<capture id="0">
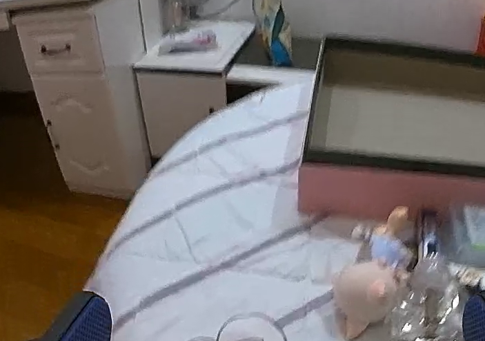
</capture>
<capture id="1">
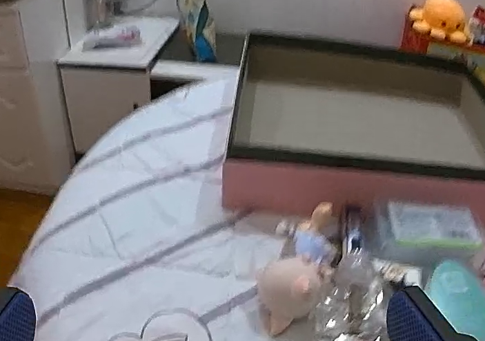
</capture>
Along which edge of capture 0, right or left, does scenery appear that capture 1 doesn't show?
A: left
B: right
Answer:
A
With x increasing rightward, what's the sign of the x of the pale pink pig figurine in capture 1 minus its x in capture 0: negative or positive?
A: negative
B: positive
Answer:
A
